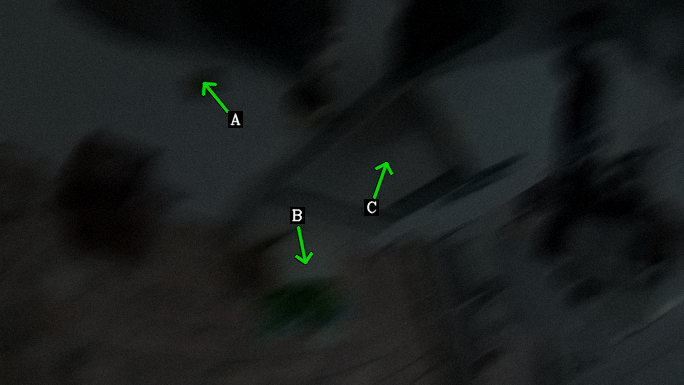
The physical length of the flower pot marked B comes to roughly 0.123 m.
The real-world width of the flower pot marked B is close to 0.074 m.
